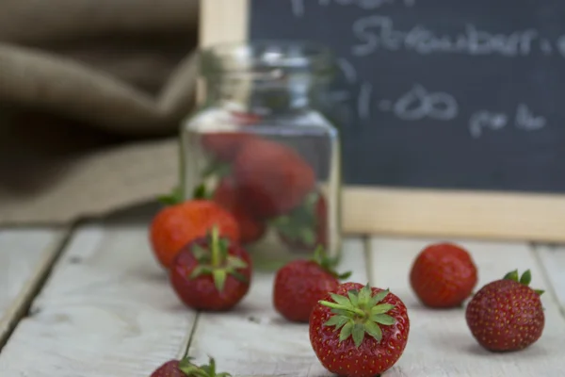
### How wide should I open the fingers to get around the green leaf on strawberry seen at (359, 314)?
2.6 centimeters

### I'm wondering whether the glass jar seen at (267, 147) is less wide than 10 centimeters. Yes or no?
yes

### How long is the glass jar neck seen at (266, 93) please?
5.8 centimeters

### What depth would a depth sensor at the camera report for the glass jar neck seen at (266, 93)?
74.7 centimeters

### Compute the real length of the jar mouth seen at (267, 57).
6.4 centimeters

